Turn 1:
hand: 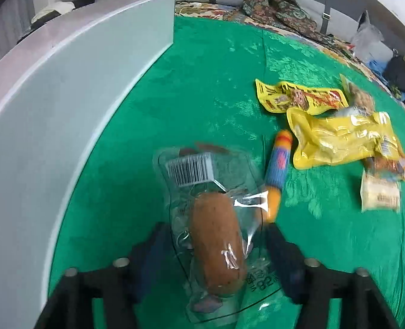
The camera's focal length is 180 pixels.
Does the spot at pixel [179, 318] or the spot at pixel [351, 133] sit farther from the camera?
The spot at pixel [351, 133]
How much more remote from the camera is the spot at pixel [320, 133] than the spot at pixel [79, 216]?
Around 3.4 cm
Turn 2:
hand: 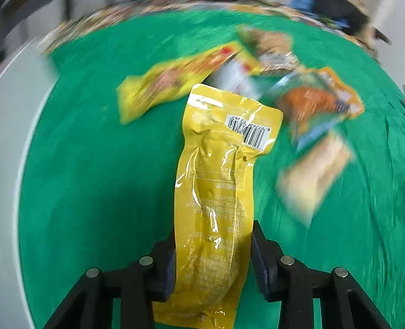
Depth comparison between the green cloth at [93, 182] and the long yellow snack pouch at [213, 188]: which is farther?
The green cloth
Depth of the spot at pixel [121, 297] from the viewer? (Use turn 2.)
Around 5.1 cm
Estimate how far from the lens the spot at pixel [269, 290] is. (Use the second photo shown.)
Around 6.0 cm
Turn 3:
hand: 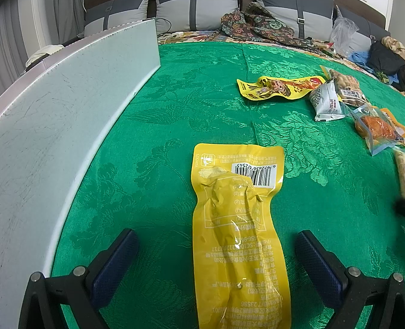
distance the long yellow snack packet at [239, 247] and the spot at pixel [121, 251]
Around 6.5 cm
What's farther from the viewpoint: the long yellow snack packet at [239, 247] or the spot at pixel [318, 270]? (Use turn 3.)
The long yellow snack packet at [239, 247]
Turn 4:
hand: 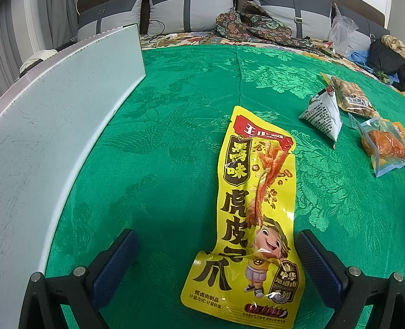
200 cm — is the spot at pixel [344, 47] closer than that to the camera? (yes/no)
Yes
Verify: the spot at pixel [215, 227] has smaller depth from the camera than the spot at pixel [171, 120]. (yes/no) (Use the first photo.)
Yes
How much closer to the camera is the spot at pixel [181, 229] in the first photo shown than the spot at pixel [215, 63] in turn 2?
9.4 cm
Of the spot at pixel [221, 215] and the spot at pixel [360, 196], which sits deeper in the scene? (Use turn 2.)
The spot at pixel [360, 196]
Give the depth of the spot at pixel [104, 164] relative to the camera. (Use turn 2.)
Around 15.3 cm
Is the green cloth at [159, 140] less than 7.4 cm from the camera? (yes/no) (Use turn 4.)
No
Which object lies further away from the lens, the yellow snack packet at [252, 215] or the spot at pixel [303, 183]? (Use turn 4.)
The spot at pixel [303, 183]
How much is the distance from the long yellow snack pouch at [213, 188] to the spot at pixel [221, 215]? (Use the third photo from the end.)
Around 1.6 cm
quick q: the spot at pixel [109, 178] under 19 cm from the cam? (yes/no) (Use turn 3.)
Yes
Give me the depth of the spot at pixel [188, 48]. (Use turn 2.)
Around 23.9 cm
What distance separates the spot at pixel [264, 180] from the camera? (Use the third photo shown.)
Around 12.1 cm
